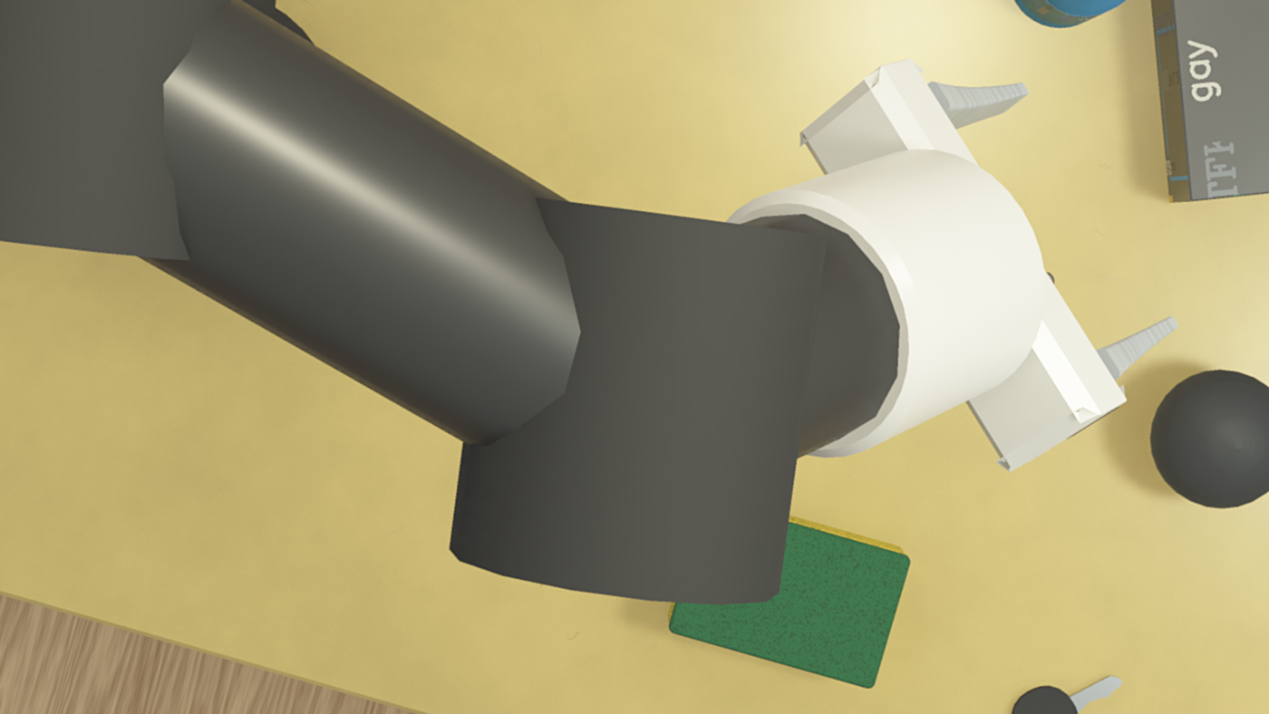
Prompt: the depth at the ball near (1214, 439) (mm)?
Response: About 940 mm.

Prompt: What's the z-distance of pixel (1104, 622) from the camera (mm)?
Response: 999 mm, roughly.

Prompt: How far off is the sponge near (813, 607) from whoever took this picture (mm)?
Response: It's 966 mm away.

Prompt: Distance from camera to pixel (881, 564) minus distance to pixel (1095, 381): what is it (mm)?
Response: Something like 297 mm.

Prompt: Which has the larger distance to the camera, pixel (1089, 338) or pixel (550, 270)?
Response: Looks like pixel (1089, 338).

